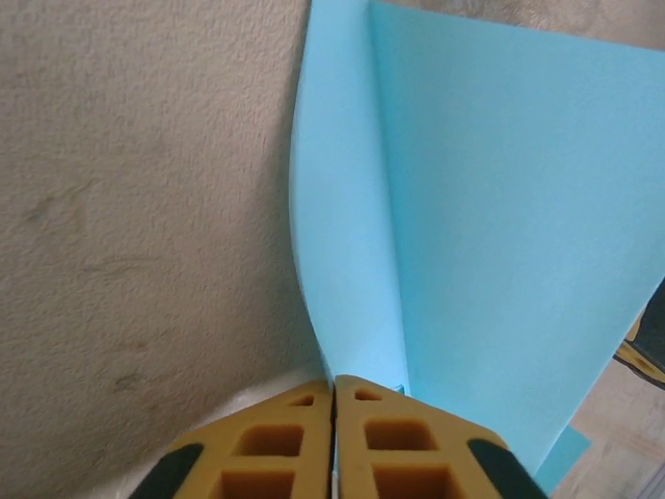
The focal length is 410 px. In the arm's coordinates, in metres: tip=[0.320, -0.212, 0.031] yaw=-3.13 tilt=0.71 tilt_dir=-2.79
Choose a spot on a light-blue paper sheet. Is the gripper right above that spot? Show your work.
Light-blue paper sheet: pixel (479, 161)
Where the gripper would land: (294, 367)
Offset right in the picture ≈ 0.038 m
Offset up in the picture ≈ 0.053 m
Picture right, in the arm's axes = (cos(yaw), sin(yaw)) = (cos(-3.13), sin(-3.13)) = (-1.000, -0.012)
Picture up, in the arm's axes = (-sin(yaw), cos(yaw)) = (0.012, -1.000)
Move = offset right * picture right + offset up * picture up = 0.038 * (-1.000, -0.012) + 0.053 * (0.012, -1.000) = (-0.037, -0.053) m
Goal = tip + move = (0.320, -0.212) + (-0.037, -0.053) = (0.283, -0.265) m
Length of the move = sqrt((-0.037)^2 + (-0.053)^2) = 0.065 m
Lined up (within 0.02 m)? 0.065 >= 0.02, so no
